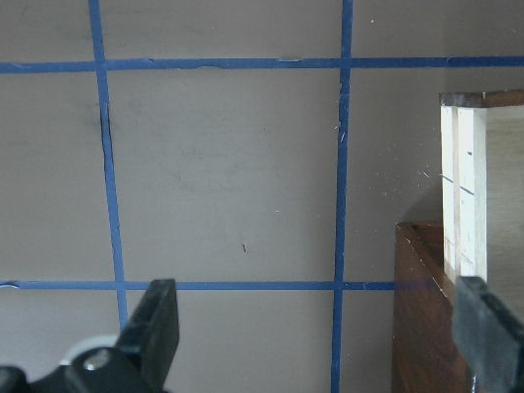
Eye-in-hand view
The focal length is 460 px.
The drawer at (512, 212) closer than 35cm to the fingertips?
yep
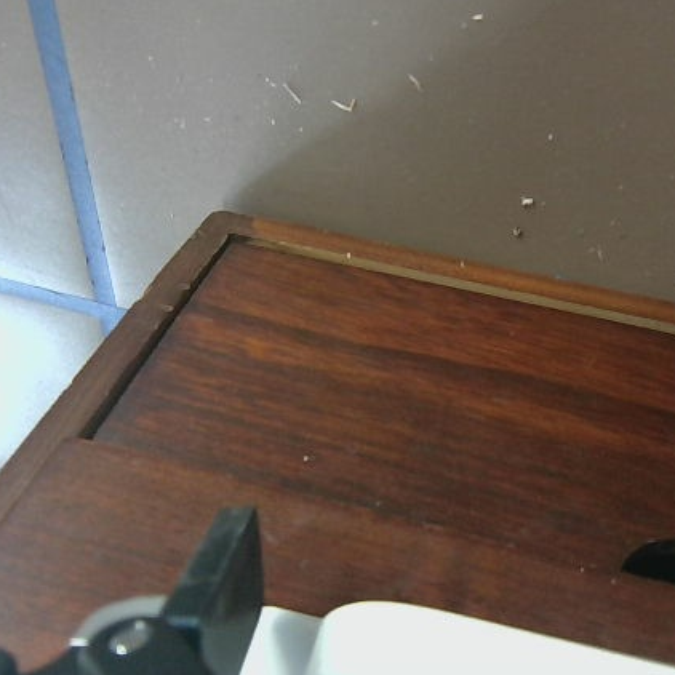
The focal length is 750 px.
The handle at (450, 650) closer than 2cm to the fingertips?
nope
